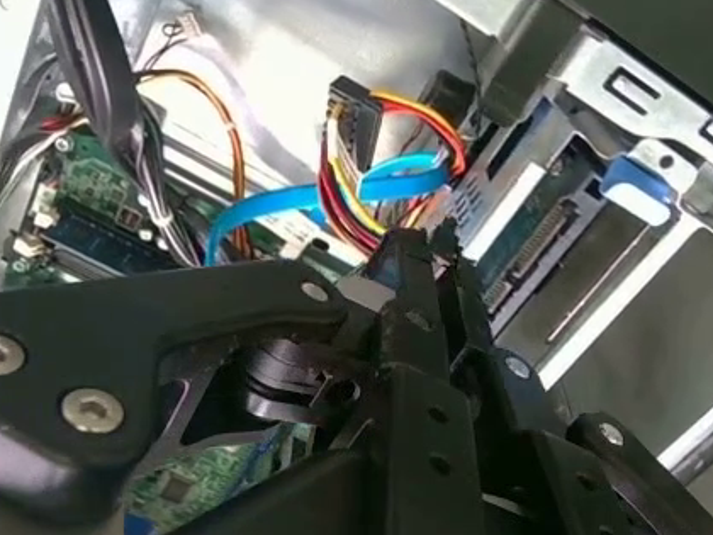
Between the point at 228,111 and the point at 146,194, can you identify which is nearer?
the point at 146,194

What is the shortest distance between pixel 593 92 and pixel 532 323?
0.225 feet

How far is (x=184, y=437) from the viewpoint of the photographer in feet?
0.321

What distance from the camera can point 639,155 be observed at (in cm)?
15.6

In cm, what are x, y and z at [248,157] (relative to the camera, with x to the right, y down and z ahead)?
(-5.1, -5.2, 32.8)

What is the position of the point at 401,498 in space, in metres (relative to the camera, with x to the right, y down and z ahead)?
(0.005, 0.025, 0.071)

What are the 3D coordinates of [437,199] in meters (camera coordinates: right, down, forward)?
(0.029, -0.024, 0.245)

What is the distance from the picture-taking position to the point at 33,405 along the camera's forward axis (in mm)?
67

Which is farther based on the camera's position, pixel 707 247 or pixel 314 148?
pixel 314 148

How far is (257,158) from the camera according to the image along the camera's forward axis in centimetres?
32.8

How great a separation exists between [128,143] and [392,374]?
17.3 centimetres

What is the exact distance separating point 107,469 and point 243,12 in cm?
26.7

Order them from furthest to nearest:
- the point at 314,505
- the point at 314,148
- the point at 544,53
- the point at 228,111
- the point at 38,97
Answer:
the point at 314,148, the point at 228,111, the point at 38,97, the point at 544,53, the point at 314,505

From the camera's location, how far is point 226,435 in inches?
4.09

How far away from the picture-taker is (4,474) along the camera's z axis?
0.064 m

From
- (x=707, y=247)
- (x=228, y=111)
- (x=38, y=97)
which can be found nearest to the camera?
(x=707, y=247)

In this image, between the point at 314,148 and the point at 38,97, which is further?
the point at 314,148

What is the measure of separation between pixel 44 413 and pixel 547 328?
146 mm

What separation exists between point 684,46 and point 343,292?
81 millimetres

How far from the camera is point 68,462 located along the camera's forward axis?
0.208 ft

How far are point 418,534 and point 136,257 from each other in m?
0.277

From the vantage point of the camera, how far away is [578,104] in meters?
0.177

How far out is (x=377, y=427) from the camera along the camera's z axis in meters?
0.087
